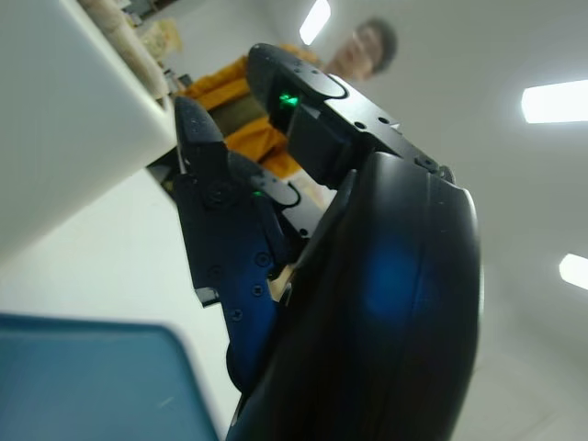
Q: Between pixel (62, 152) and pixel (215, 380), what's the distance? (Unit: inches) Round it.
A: Straight line: 12 in.
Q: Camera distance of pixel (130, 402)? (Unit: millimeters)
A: Somewhere near 219 mm.
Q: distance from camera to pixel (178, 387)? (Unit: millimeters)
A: Pixel (178, 387) sits about 279 mm away.
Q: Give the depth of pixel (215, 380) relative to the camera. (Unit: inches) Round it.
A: Approximately 13 in.
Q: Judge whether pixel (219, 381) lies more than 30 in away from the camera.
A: No
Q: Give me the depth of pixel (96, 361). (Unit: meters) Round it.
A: Somewhere near 0.22 m.
